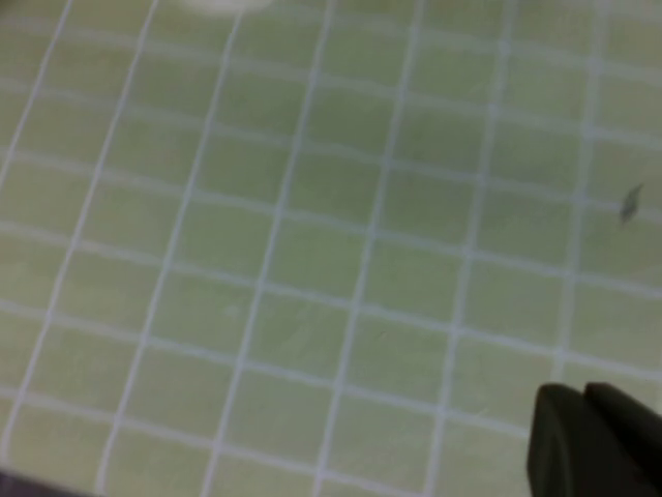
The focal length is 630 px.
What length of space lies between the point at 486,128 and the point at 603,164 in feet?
0.205

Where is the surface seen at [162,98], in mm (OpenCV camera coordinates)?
(-89, -88, 339)

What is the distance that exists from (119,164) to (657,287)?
0.278 metres

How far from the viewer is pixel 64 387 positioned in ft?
0.986

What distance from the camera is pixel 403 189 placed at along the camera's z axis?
1.067 ft

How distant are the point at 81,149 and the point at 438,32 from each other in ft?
0.667

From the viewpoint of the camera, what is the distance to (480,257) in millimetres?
315

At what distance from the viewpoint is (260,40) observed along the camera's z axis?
0.349m

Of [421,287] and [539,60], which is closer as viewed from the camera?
[421,287]

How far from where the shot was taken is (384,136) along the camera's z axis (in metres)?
0.333

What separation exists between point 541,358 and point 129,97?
0.823 ft

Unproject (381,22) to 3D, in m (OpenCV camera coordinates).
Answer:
(0.029, -0.134, 0.353)

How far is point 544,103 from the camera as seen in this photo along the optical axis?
33.9 cm

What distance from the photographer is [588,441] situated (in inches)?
3.69

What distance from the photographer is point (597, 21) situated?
0.353 meters

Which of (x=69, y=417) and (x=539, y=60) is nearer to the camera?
(x=69, y=417)

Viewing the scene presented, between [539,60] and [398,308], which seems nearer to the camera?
[398,308]

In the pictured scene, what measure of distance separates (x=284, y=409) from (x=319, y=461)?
0.028 meters

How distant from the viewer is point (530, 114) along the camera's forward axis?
33.7 cm

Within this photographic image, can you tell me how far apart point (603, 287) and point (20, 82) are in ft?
1.055

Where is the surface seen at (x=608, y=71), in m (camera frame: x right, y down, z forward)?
(0.152, -0.103, 0.344)
